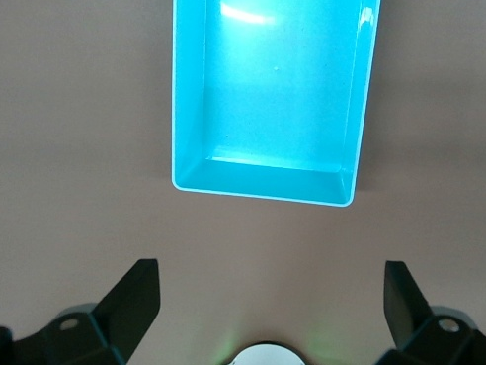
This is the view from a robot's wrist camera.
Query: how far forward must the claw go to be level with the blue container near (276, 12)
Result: 39.6 cm.
